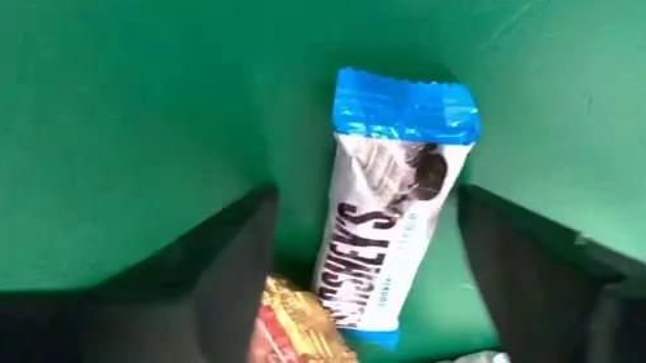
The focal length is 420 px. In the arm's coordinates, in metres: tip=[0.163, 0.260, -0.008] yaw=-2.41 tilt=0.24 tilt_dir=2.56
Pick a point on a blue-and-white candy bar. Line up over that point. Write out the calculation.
Blue-and-white candy bar: pixel (389, 215)
Spot straight below the gripper: (373, 204)
Gap right in the image ≈ 0.002 m
Gap up in the image ≈ 0.008 m (as if seen from straight overhead; perspective puts the point's pixel below the landing spot)
Image right, in the arm's axes = (cos(yaw), sin(yaw)) = (cos(-2.41), sin(-2.41)) = (-0.744, -0.668)
Image up, in the arm's axes = (-sin(yaw), cos(yaw)) = (0.668, -0.744)
Move = gap right × image right + gap up × image up = 0.002 × (-0.744, -0.668) + 0.008 × (0.668, -0.744) = (0.004, -0.007) m
Target = tip + move = (0.163, 0.260) + (0.004, -0.007) = (0.167, 0.253) m
Distance to move = √(0.004² + (-0.007)²) = 0.008 m
Lined up before the move (within 0.02 m)? 0.008 < 0.02, so yes
